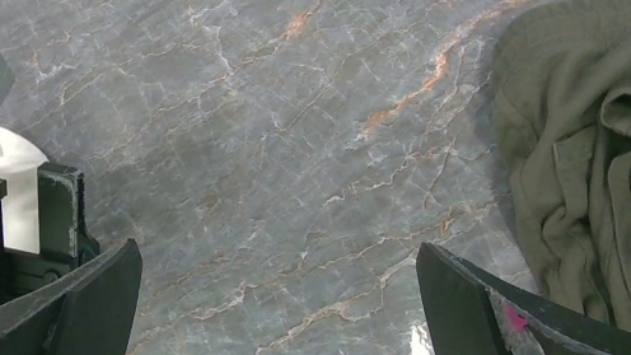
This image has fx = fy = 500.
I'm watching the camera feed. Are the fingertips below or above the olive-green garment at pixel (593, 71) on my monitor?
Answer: Below.
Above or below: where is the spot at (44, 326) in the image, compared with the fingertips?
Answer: Below.
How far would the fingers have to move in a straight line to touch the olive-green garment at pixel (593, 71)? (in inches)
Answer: 9.0 in.
